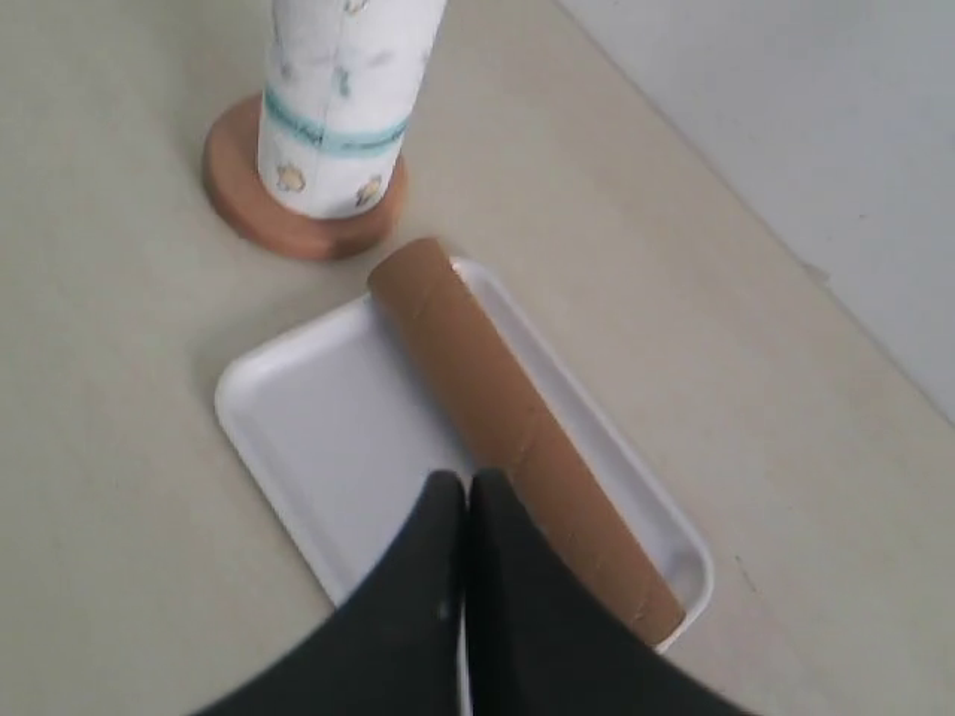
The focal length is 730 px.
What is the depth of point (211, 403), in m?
0.403
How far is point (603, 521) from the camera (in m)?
0.385
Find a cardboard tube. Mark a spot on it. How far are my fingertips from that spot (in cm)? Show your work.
Where the fingertips would meet: at (471, 522), depth ≈ 12.0 cm
Cardboard tube: at (499, 413), depth ≈ 39.7 cm
Ahead = object depth − fingertip depth = 39.7 − 12.0 = 27.7 cm
Right of the fingertips ≈ 1.3 cm
Down from the fingertips ≈ 1.5 cm
Distance = √(ahead² + right² + down²) = √(27.7² + 1.3² + 1.5²) = 27.8 cm
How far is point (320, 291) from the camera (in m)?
0.456
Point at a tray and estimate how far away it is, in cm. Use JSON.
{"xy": [330, 416], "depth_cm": 41.9}
